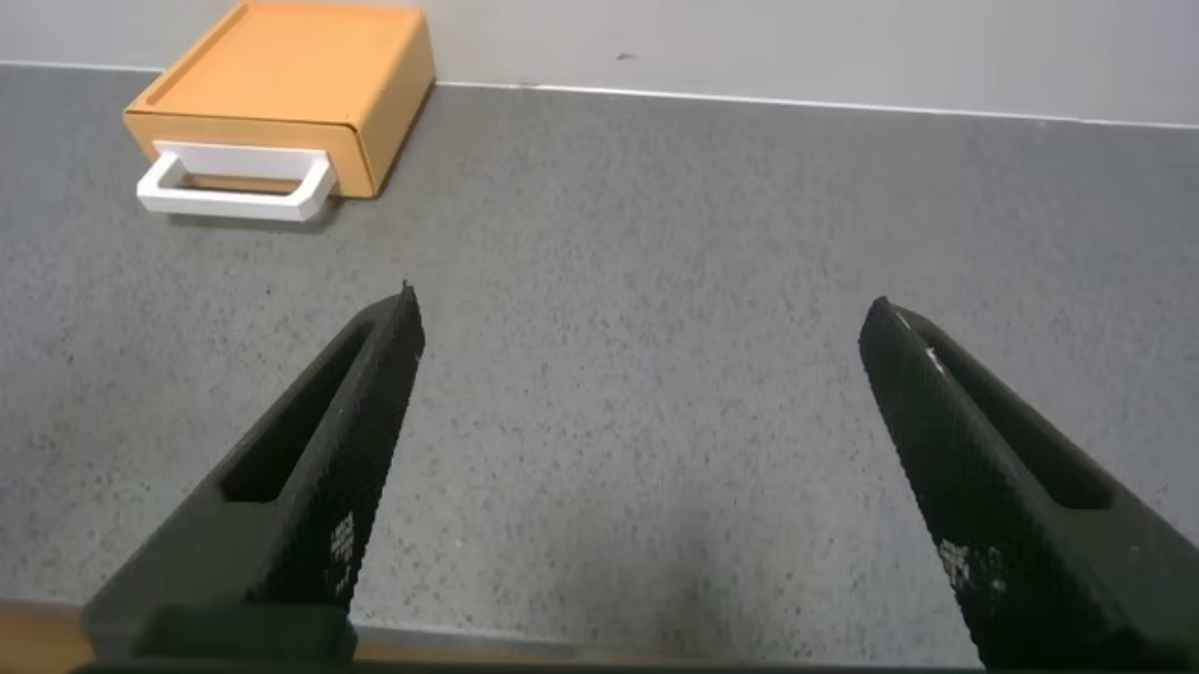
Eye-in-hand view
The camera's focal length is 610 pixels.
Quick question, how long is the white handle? 15.3 cm
